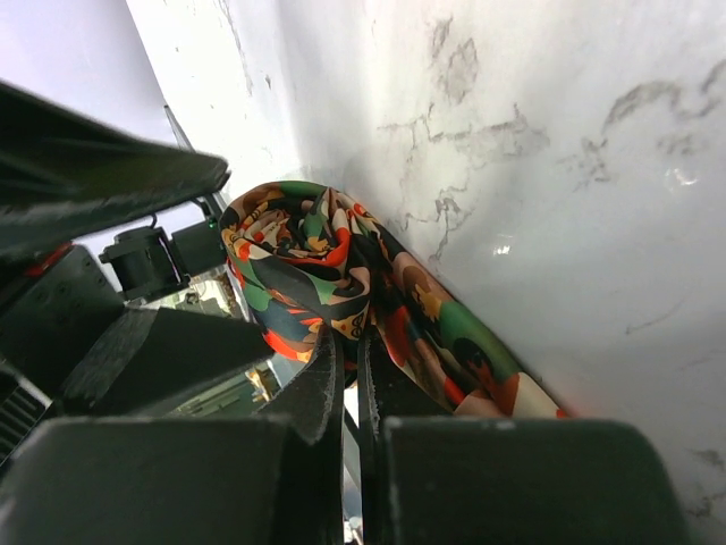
1. Which one's nearer, the small roll seen at 301,256 or the spot at pixel 473,160? Tell me briefly.
The spot at pixel 473,160.
2. Check which of the spot at pixel 68,252 and the spot at pixel 543,305 is farther from the camera. Tell me briefly.
Farther: the spot at pixel 68,252
3. Length of the straight line joining the spot at pixel 543,305 and the small roll seen at 301,256 (mm)? Tell me briefly.
~72 mm
